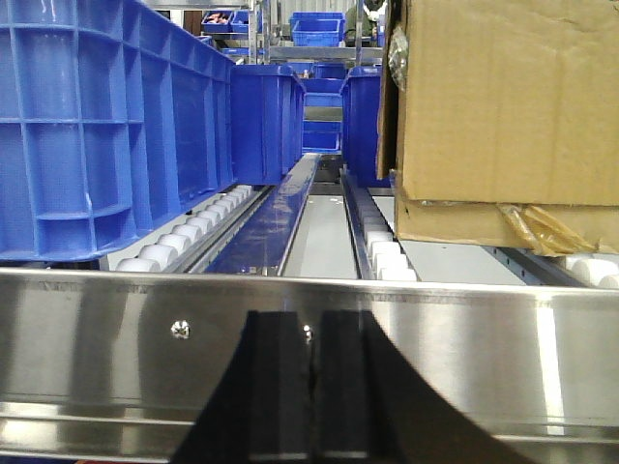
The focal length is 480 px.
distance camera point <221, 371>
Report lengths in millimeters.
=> 214
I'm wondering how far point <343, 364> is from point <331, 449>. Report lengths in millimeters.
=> 21
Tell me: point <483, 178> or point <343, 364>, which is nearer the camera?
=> point <343, 364>
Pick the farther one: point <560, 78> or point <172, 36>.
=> point <172, 36>
